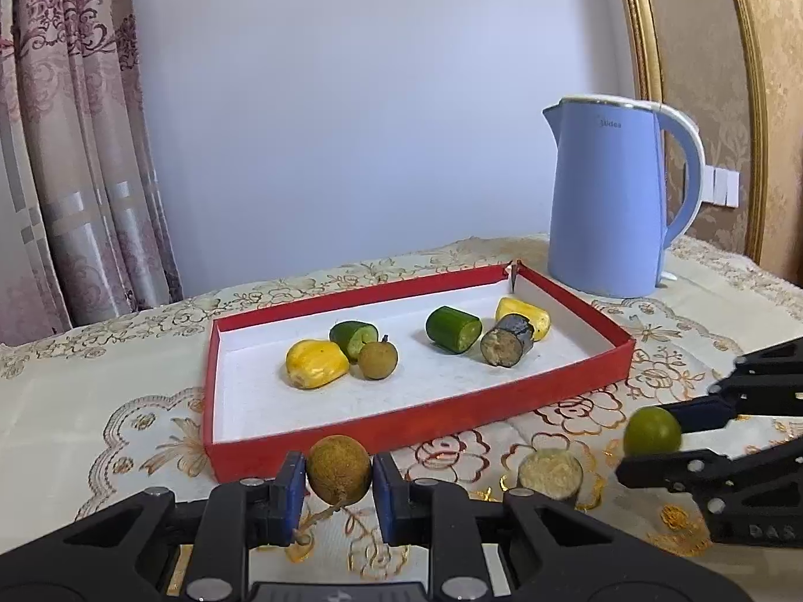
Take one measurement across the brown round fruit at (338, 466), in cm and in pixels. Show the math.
True size: about 2.2 cm
Edges: (338, 435), (338, 505)
Size in the image = 505 - 435 = 70 px
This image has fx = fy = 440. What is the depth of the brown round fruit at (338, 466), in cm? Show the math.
Depth = focal length * true size / size in the image = 440 * 2.2 / 70 = 13.8 cm
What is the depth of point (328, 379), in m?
0.33
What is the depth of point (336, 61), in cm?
89.1
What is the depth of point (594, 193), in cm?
39.5
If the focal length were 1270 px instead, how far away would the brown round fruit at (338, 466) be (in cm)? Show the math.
Depth = focal length * true size / size in the image = 1270 * 2.2 / 70 = 39.9 cm
